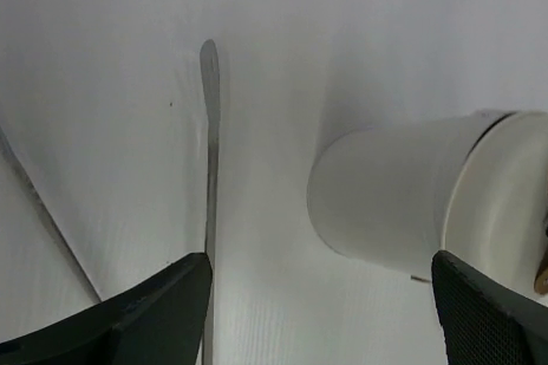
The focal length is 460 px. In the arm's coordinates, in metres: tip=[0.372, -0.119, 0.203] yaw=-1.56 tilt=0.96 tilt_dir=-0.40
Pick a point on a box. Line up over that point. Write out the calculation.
Box: pixel (391, 197)
Where the gripper would land: (183, 226)
Gap right in the picture ≈ 0.096 m
Gap up in the picture ≈ 0.019 m
Picture right, in the arm's axes = (cos(yaw), sin(yaw)) = (cos(-1.56), sin(-1.56)) = (0.011, -1.000)
Picture up, in the arm's axes = (-sin(yaw), cos(yaw)) = (1.000, 0.011)
Move = gap right · picture right + gap up · picture up = 0.096 · (0.011, -1.000) + 0.019 · (1.000, 0.011) = (0.020, -0.096) m
Target = tip + move = (0.372, -0.119) + (0.020, -0.096) = (0.392, -0.215) m
Length of the move = √(0.020² + (-0.096)²) = 0.098 m
Lined up before the move (within 0.02 m)? 0.098 ≥ 0.02, so no
